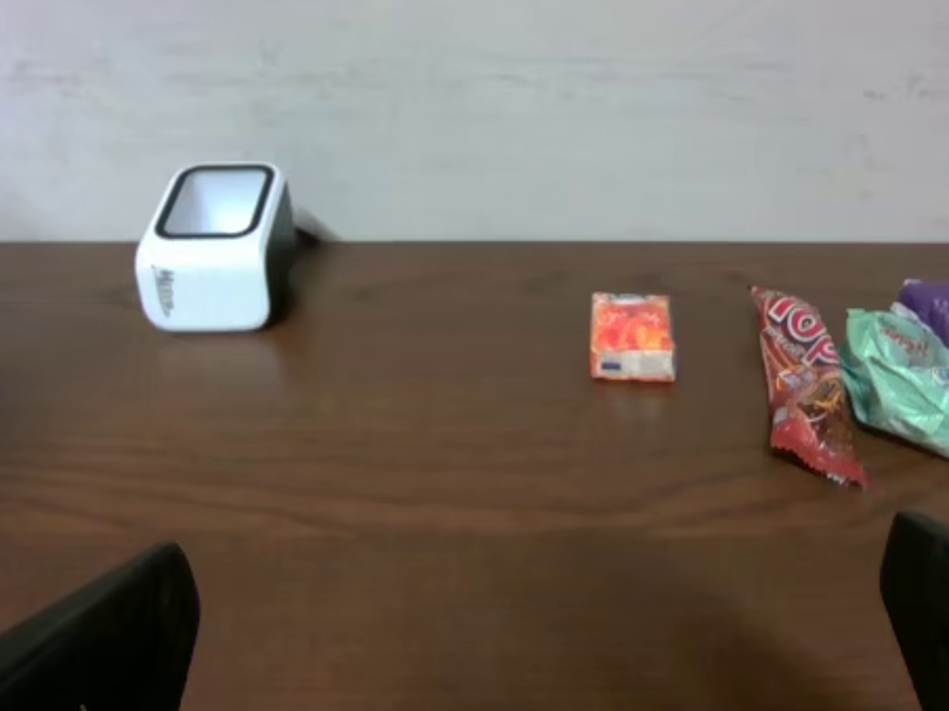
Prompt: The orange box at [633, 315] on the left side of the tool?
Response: No

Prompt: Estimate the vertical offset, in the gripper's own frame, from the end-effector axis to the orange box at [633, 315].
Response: In the gripper's own frame, the vertical correction needed to align with the orange box at [633, 315] is 9.8 cm down.

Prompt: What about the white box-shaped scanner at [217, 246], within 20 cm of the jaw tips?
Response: No

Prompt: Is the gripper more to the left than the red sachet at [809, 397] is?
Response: Yes

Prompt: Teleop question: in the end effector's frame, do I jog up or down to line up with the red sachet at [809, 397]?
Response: In the tool frame, pointing straight at the red sachet at [809, 397] requires the gripper to move down.

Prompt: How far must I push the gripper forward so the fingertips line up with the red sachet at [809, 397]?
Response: About 25.4 cm.

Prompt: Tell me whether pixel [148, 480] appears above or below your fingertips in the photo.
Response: In the photo, pixel [148, 480] is above the fingertips.

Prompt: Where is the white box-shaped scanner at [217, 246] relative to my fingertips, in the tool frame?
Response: It's 20.4 cm to the left, 5.9 cm down and 36.3 cm forward.

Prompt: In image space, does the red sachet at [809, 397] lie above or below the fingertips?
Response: In the photo, the red sachet at [809, 397] is above the fingertips.

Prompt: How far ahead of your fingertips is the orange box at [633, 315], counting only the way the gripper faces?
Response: 34.0 cm or so.

